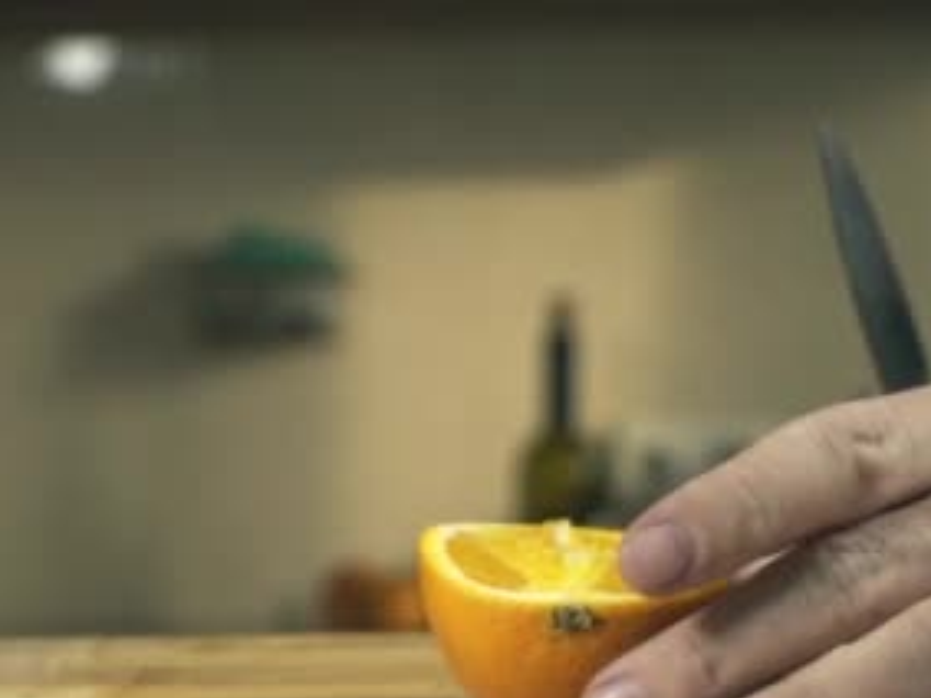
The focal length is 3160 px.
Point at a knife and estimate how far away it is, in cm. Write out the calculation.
Pixel: (873, 274)
Opposite edges: (824, 130), (909, 386)
Span in pixels = √((909 − 824)² + (386 − 130)²) = 270 px
Real span ≈ 7.4 cm
Distance = focal length × real span / span in pixels = 3160 × 7.4 / 270 = 86.6 cm
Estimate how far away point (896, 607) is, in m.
0.779
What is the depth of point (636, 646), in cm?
79.4
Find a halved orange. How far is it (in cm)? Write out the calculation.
Pixel: (534, 614)
Opposite edges: (422, 594), (712, 597)
Span in pixels = √((712 − 422)² + (597 − 594)²) = 290 px
Real span ≈ 7.3 cm
Distance = focal length × real span / span in pixels = 3160 × 7.3 / 290 = 79.5 cm
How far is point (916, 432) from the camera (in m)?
0.777
